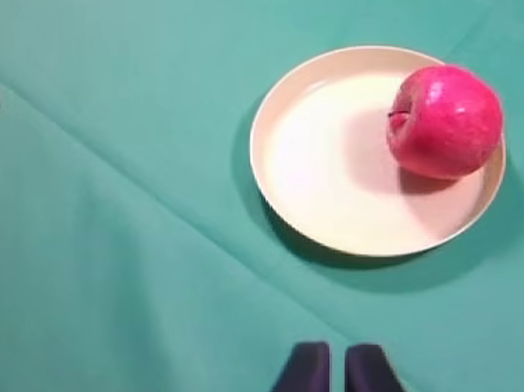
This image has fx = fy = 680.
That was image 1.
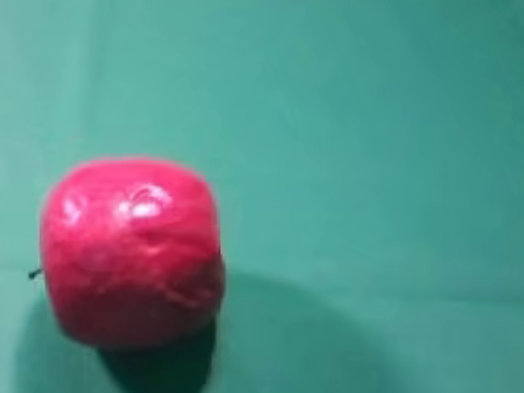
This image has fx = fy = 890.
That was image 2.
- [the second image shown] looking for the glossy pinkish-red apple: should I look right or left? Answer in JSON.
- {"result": "left"}
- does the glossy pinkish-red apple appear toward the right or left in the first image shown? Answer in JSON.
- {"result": "right"}
